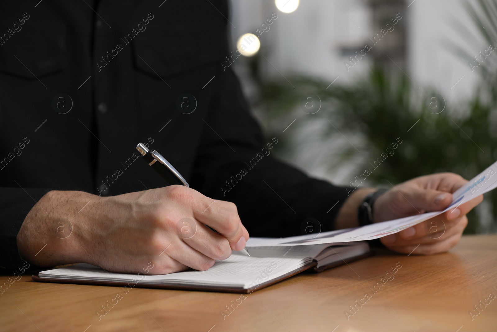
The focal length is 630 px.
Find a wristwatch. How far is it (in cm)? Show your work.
Position in the image: (368, 207)
Edge pixels: (359, 225), (378, 189)
Size in the image = sqrt((378 - 359)^2 + (225 - 189)^2) = 41 px
True size ≈ 4.2 cm
Distance = focal length * true size / size in the image = 630 * 4.2 / 41 = 64.5 cm
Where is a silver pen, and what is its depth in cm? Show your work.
Position in the image: (167, 171)
Edge pixels: (139, 142), (249, 255)
Size in the image = sqrt((249 - 139)^2 + (255 - 142)^2) = 158 px
True size ≈ 12.7 cm
Distance = focal length * true size / size in the image = 630 * 12.7 / 158 = 50.6 cm
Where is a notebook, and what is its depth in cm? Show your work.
Position in the image: (221, 272)
Edge pixels: (35, 279), (368, 254)
Size in the image = sqrt((368 - 35)^2 + (279 - 254)^2) = 334 px
True size ≈ 25.0 cm
Distance = focal length * true size / size in the image = 630 * 25.0 / 334 = 47.2 cm
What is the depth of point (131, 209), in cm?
47.4
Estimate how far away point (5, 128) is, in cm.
63.3
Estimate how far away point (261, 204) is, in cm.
72.9
